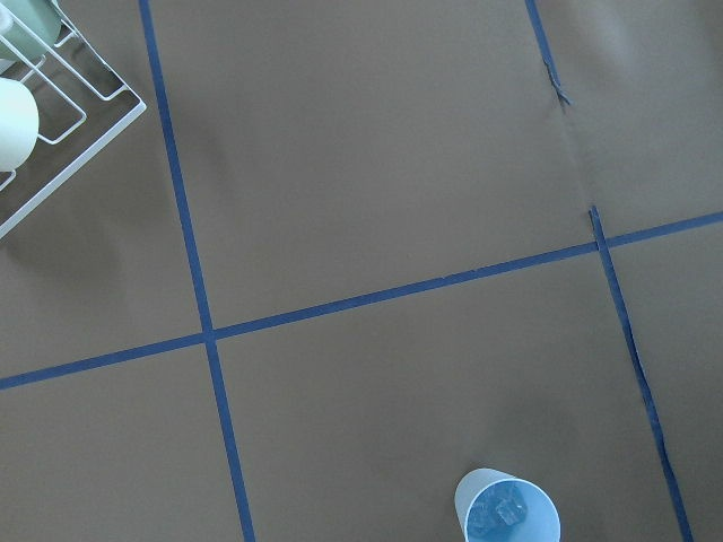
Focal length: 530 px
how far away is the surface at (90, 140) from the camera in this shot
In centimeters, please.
Looks like 51.6cm.

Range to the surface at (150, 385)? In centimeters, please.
It's roughly 49.2cm from the lens.

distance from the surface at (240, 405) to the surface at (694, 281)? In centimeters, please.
Around 46.6cm.

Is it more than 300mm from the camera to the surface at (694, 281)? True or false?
true

